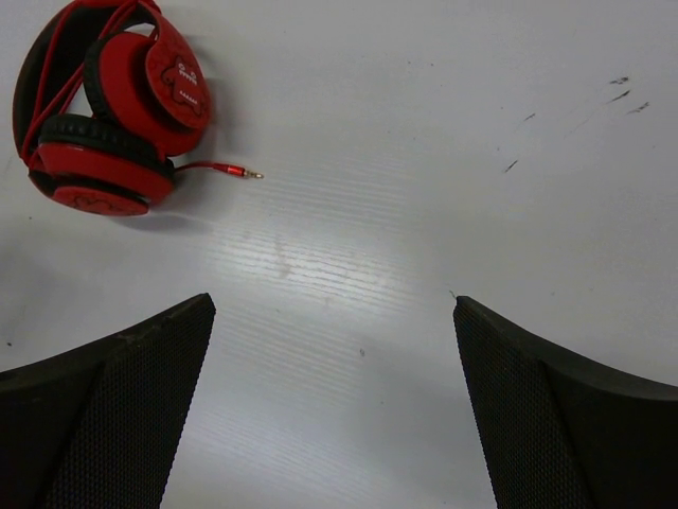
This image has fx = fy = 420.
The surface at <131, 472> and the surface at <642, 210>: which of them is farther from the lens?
For the surface at <131, 472> versus the surface at <642, 210>, the deeper object is the surface at <642, 210>.
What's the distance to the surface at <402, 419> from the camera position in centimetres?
The image puts the surface at <402, 419> at a depth of 26.6cm.
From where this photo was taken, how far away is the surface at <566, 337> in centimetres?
The surface at <566, 337> sits 25.1cm from the camera.
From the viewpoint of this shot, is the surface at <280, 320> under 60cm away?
yes
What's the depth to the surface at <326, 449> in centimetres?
The range from the camera to the surface at <326, 449> is 27.4cm.
